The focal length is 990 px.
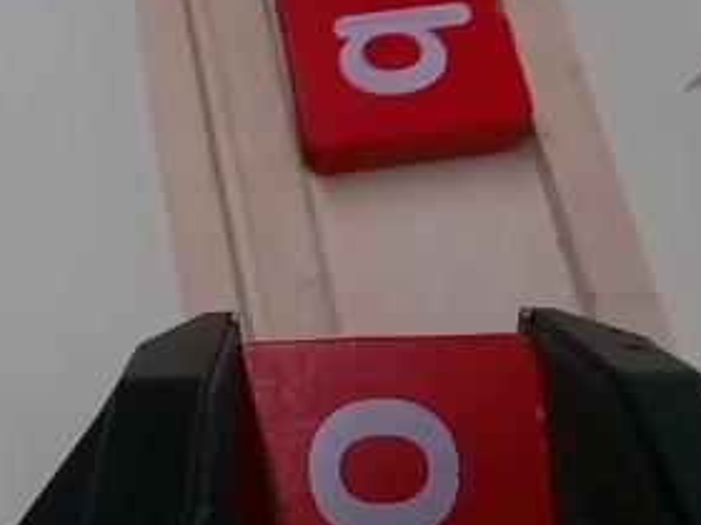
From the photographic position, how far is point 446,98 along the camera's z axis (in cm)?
12.7

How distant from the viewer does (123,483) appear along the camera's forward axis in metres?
0.07

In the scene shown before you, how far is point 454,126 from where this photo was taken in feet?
0.41

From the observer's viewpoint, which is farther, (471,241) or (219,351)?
(471,241)

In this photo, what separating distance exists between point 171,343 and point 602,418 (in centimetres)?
3.9

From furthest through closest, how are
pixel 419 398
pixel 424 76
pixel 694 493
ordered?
pixel 424 76 → pixel 419 398 → pixel 694 493

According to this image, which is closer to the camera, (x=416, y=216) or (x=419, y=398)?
(x=419, y=398)

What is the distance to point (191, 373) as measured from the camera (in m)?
0.08

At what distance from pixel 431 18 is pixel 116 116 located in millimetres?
46

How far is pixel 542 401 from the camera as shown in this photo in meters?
0.10

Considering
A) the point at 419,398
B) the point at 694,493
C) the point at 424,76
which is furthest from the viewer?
the point at 424,76

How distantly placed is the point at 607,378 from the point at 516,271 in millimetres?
51

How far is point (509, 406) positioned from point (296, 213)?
4.9cm

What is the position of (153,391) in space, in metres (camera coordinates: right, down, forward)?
(-0.016, 0.010, 0.079)

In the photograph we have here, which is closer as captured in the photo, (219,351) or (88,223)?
(219,351)

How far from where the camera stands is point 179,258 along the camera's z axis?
0.13 metres

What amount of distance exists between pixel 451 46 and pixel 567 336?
0.05 meters

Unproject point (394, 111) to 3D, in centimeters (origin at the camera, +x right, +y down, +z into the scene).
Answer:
(0.5, -1.9, 12.6)

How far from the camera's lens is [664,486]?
0.07m

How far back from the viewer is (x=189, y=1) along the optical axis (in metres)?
0.14

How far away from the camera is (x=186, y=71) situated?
0.14 m

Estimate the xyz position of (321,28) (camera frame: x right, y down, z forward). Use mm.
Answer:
(-4, -31, 129)
